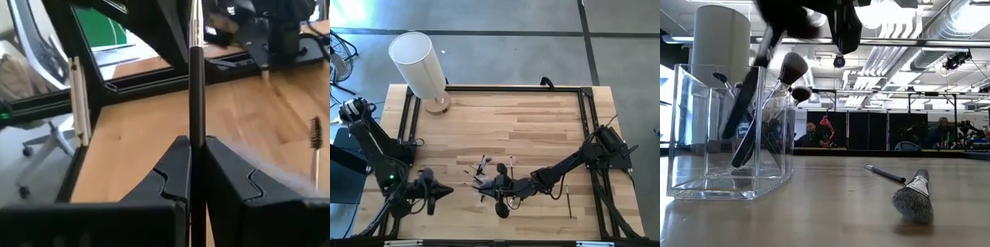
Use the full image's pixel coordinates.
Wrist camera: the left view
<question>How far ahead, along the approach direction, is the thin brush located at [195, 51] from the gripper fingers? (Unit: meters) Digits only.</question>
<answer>0.006</answer>
